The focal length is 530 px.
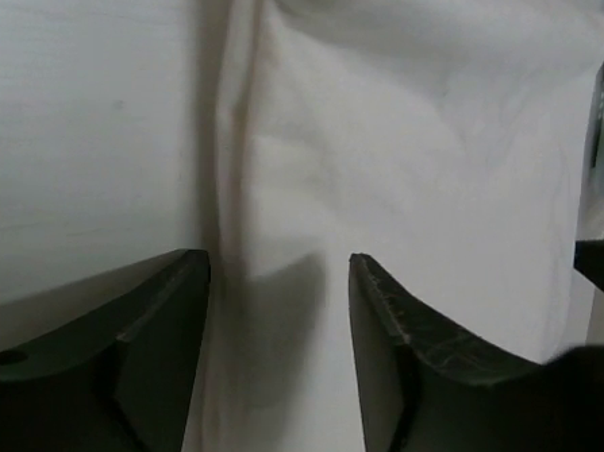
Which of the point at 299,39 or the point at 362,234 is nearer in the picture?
the point at 299,39

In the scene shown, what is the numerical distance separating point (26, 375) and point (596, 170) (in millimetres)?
556

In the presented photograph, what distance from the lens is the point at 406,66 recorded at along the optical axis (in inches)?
7.00

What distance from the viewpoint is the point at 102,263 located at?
12.9 centimetres

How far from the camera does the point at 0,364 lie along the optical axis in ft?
0.234

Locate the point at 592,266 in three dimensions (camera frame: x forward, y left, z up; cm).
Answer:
(34.1, -18.6, -2.6)

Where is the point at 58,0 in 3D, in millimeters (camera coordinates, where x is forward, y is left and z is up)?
(108, 51, 47)

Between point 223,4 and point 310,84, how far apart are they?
0.105ft

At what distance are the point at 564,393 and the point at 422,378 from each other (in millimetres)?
32

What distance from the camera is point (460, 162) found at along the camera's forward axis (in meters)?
0.227

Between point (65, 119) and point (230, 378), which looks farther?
point (230, 378)

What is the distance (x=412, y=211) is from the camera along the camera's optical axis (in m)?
0.207

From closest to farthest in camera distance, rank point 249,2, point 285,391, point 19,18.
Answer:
point 19,18
point 249,2
point 285,391

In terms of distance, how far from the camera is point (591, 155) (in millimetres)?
504

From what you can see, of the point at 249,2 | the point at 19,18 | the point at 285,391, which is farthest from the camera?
the point at 285,391

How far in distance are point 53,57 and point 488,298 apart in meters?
0.234

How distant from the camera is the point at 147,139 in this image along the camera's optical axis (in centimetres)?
13.2

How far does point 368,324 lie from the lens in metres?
0.108

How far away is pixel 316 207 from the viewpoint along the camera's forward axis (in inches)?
6.47

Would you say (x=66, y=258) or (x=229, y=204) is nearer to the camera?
(x=66, y=258)

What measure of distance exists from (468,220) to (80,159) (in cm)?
17.7

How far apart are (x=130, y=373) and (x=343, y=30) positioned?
4.29 inches

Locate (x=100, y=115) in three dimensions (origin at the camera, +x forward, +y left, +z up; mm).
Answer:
(120, 46, 26)
